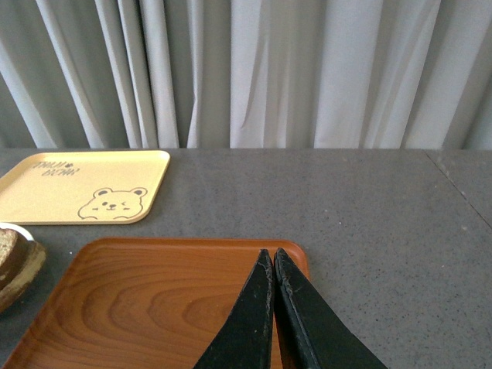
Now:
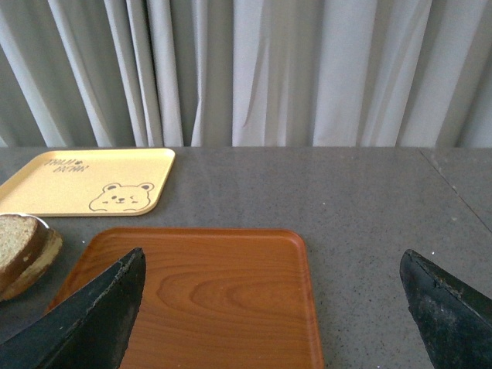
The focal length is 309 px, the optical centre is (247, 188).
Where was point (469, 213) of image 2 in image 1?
[480, 221]
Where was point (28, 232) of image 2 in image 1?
[6, 247]
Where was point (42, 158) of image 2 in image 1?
[31, 161]
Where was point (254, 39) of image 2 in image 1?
[252, 36]
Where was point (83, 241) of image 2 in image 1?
[70, 252]
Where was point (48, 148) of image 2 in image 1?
[38, 149]
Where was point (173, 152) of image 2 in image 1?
[168, 154]
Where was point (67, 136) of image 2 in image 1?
[58, 137]
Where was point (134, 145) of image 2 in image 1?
[127, 147]
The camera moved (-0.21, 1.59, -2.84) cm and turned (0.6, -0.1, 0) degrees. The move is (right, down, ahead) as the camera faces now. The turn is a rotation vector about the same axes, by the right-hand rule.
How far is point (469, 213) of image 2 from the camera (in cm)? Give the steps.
Same point in image 1: (480, 221)
Lens distortion: small
Without the rotation = (480, 221) rotated by (-0.6, 0.1, 0) degrees = (481, 224)
Shift in x = 481 - 469 = 12 px
Pixels from centre = 481 - 247 = 234 px
Depth = (focal length × move right - pixels from centre × move ahead) / shift = (309 × (-0.21) - 234 × (-2.84)) / 12 = (-64.89 - (-664.56)) / 12 = 599.67 / 12 = 50.0 cm
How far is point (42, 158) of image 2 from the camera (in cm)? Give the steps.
Same point in image 1: (31, 161)
Lens distortion: small
Without the rotation = (31, 161) rotated by (-0.6, 0.1, 0) degrees = (32, 164)
Shift in x = 32 - 42 = -10 px
Pixels from centre = 32 - 247 = -215 px
Depth = (focal length × move right - pixels from centre × move ahead) / shift = (309 × (-0.21) - (-215) × (-2.84)) / (-10) = (-64.89 - 610.6) / (-10) = -675.49 / (-10) = 67.5 cm
